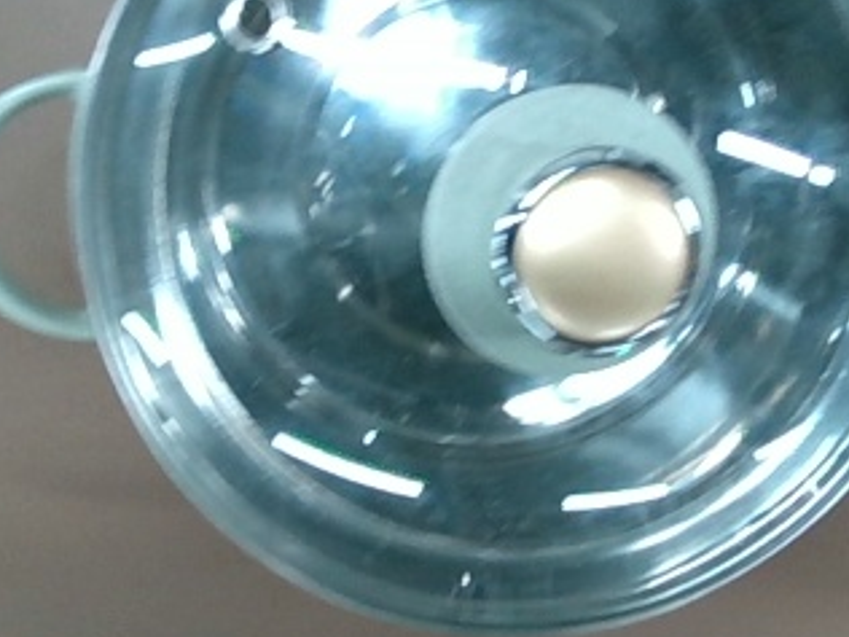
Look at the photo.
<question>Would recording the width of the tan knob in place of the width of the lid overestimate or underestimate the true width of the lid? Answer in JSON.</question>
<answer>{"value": "underestimate"}</answer>
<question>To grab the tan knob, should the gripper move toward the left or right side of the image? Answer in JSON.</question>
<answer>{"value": "right"}</answer>
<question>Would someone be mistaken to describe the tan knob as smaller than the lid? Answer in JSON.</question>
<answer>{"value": "no"}</answer>
